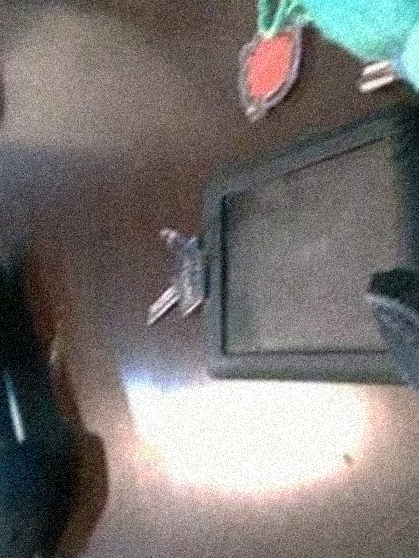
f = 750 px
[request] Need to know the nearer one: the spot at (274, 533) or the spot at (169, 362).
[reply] spot at (274, 533)
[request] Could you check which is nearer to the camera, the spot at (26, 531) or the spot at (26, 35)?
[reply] spot at (26, 531)
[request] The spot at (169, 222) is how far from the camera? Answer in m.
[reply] 0.297
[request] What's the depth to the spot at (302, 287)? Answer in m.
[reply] 0.210
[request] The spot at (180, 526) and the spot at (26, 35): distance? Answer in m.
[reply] 0.388
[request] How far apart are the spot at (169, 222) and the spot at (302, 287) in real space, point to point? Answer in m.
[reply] 0.099
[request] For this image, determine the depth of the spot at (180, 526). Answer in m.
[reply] 0.281
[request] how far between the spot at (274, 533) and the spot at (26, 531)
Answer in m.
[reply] 0.206
